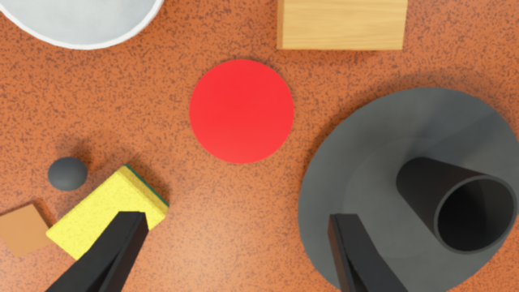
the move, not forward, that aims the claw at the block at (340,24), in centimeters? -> right by 7.1, then up by 4.7
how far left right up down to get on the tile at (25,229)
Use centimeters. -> left by 22.8, then down by 14.1
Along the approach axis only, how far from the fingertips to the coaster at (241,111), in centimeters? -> 19.4
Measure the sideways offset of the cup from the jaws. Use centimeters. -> right by 20.1
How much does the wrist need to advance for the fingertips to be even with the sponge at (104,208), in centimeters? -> 14.1
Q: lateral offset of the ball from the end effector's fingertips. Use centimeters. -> left by 16.4
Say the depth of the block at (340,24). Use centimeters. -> 26.3
